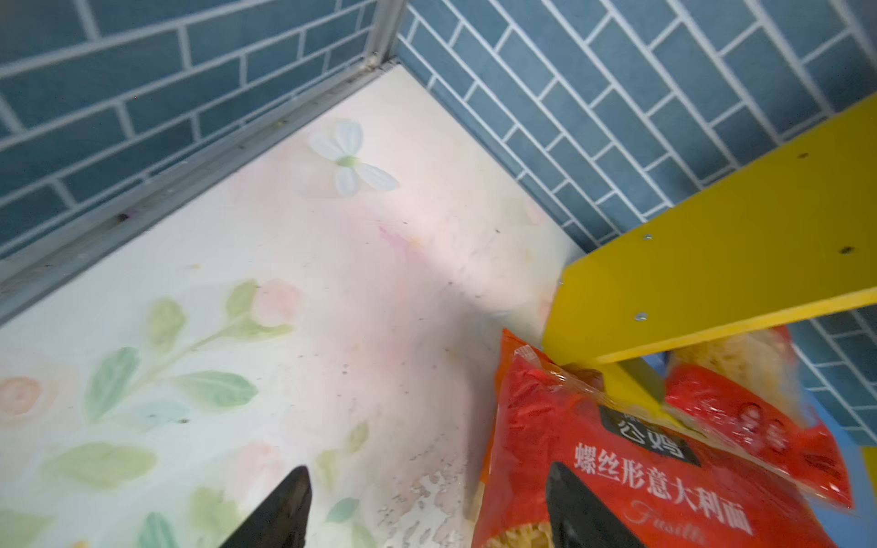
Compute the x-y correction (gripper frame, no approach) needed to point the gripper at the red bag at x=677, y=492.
Right 11.5 cm, then down 4.7 cm
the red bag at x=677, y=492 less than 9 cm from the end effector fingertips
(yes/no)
No
